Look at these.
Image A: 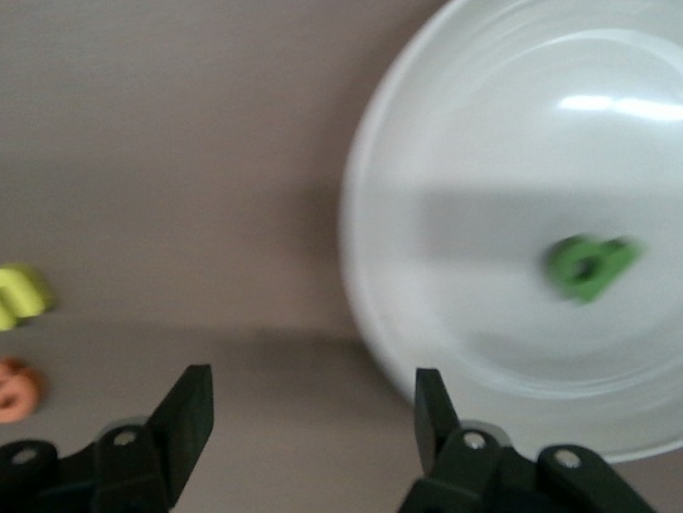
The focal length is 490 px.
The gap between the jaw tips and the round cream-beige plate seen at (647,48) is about 17.3 centimetres.
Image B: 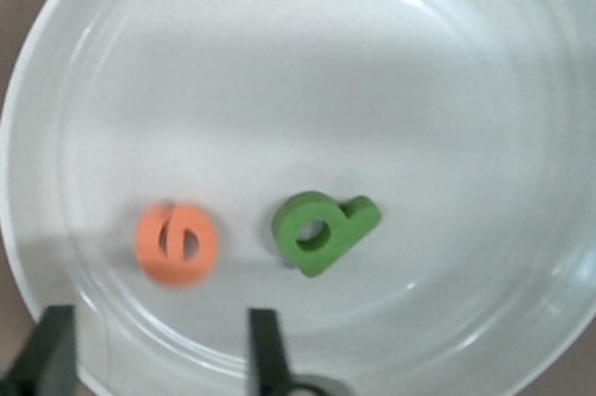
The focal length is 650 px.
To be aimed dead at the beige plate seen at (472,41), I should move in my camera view up.
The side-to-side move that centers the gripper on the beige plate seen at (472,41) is 9.4 centimetres right.
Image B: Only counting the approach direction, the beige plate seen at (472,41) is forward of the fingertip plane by 4.7 centimetres.
